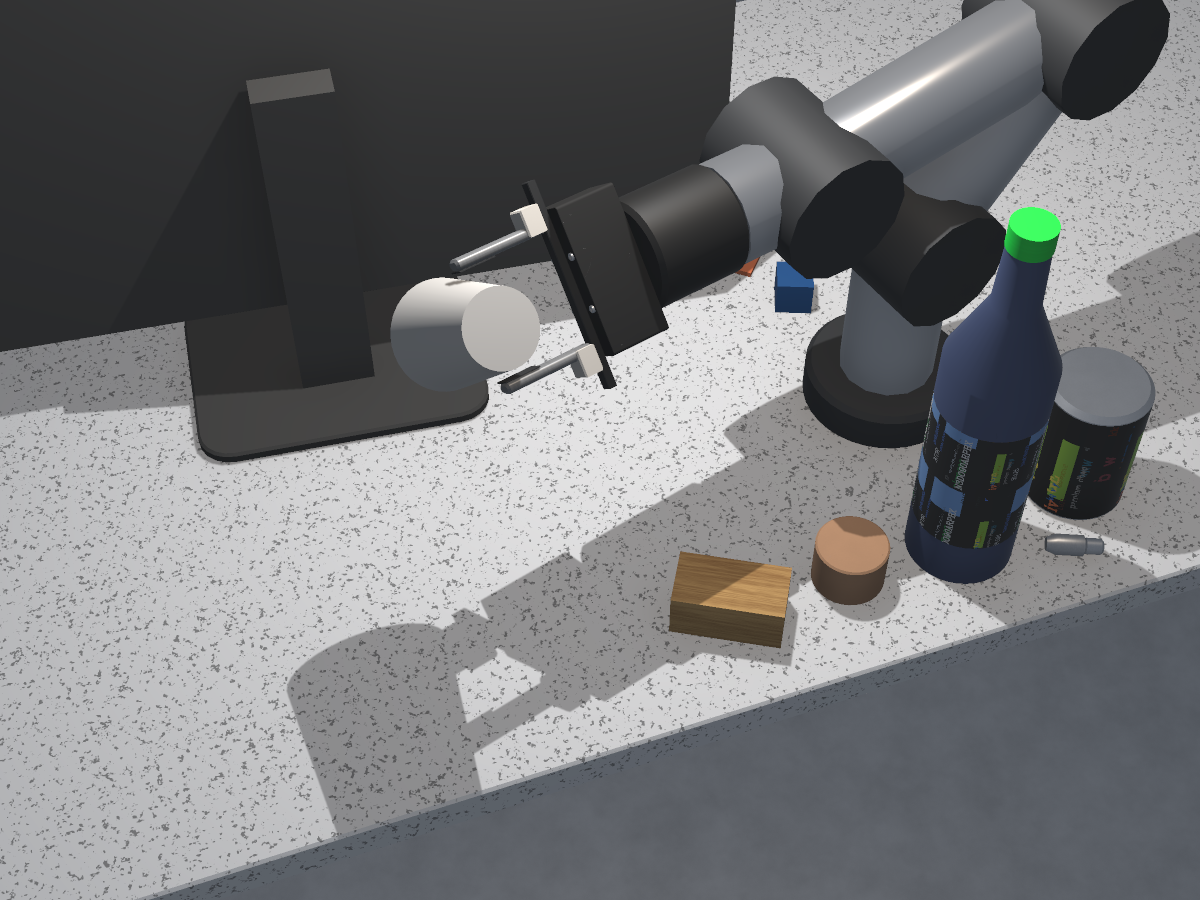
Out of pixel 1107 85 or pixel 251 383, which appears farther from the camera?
pixel 251 383

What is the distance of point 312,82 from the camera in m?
1.170

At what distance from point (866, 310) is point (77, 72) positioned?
1.826ft

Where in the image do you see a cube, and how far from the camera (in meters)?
[792, 290], 1.407 meters

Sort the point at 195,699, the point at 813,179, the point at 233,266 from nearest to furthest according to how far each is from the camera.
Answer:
the point at 813,179 → the point at 195,699 → the point at 233,266

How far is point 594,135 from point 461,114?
0.101 metres

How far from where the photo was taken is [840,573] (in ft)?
3.977

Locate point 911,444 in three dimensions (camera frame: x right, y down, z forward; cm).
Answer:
(23.1, -0.4, 132.7)

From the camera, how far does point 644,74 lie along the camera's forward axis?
4.091 feet

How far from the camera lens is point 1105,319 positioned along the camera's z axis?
142.1 cm

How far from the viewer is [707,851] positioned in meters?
2.140

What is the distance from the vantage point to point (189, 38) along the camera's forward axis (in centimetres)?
113.9

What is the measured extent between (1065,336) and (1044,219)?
1.236ft

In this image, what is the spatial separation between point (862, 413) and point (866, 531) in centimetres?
11.3

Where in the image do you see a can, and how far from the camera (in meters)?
(1092, 433), 1.213 meters

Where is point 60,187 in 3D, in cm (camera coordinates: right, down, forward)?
(-36.2, -17.6, 120.1)

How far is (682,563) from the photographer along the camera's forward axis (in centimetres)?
121.7

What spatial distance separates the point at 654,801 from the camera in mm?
2184
